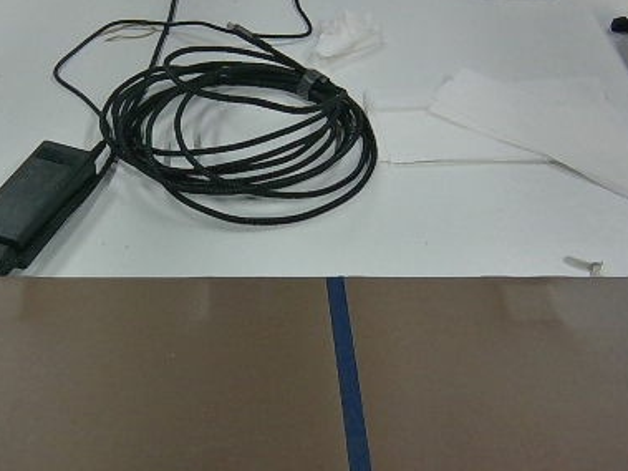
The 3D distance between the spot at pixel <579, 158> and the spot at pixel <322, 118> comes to 21.1 cm.
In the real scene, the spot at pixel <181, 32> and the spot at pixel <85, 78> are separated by 11.9 cm, point to point.
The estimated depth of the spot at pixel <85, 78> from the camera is 70.6 cm.
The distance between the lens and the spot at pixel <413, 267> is 56.1 cm.
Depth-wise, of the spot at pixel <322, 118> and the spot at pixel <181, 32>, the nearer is the spot at pixel <322, 118>.
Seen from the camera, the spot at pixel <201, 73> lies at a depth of 70.2 cm.
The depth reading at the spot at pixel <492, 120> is 68.7 cm.
